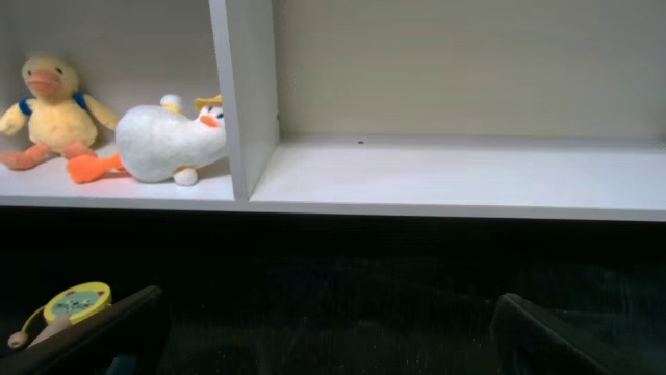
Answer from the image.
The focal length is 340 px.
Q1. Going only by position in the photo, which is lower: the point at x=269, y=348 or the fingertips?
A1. the point at x=269, y=348

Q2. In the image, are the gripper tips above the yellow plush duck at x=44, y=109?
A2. no

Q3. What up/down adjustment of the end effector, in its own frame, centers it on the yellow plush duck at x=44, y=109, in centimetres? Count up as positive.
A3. -2.7

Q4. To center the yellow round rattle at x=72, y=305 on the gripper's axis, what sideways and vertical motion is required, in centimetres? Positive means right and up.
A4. (-23.4, -15.9)

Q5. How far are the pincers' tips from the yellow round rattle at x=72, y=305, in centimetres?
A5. 31.5

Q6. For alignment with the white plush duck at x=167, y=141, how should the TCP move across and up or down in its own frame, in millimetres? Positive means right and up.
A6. (-163, -39)

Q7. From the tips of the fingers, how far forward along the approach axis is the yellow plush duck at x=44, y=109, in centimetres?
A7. 30.1

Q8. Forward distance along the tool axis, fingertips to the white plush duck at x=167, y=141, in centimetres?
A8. 23.5

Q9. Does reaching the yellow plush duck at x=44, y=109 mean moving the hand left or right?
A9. left

